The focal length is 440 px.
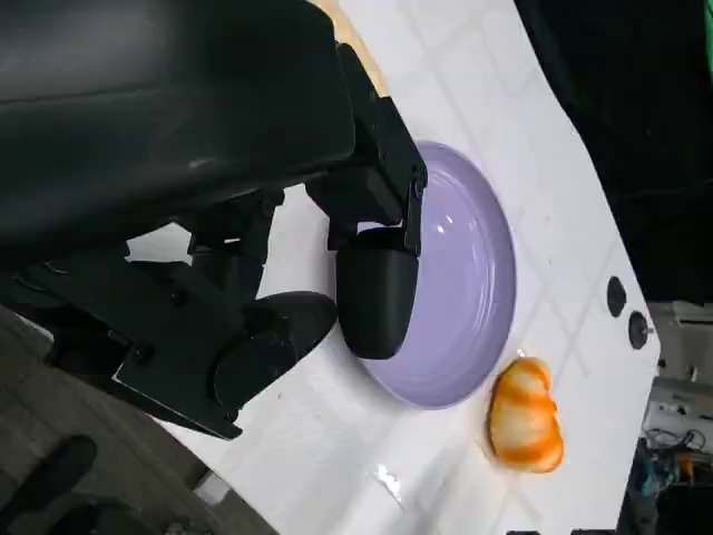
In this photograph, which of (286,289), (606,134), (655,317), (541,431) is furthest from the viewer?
(655,317)

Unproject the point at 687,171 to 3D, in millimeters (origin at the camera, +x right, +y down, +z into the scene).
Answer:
(552, -167, 735)

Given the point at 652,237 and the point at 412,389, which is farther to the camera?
the point at 652,237

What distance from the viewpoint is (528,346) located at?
451 mm

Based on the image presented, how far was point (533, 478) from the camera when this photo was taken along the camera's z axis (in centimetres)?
44.4

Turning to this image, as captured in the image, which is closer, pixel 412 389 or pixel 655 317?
pixel 412 389

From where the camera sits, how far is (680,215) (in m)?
0.785

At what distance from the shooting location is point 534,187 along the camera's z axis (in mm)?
472

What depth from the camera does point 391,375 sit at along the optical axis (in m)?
0.317

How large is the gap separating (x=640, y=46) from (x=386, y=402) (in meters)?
0.698

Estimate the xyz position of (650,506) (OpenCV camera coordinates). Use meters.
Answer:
(0.847, 0.702, 1.277)

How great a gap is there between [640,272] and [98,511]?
1028 mm

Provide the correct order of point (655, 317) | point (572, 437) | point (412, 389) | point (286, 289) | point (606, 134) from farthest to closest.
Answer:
point (655, 317) > point (606, 134) > point (572, 437) > point (412, 389) > point (286, 289)

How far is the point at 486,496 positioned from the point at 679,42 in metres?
0.693

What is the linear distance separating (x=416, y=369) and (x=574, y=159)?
36.5cm

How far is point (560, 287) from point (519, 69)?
0.802 feet

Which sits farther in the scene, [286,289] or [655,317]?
[655,317]

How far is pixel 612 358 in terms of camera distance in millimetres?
583

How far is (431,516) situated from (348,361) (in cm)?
15.6

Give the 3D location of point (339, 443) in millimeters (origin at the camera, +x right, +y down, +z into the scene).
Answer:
(-16, 117, 293)

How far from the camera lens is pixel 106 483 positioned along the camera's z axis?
1.025 meters

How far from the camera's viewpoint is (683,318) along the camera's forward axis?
2.931 ft

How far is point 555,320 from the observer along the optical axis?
0.488 m
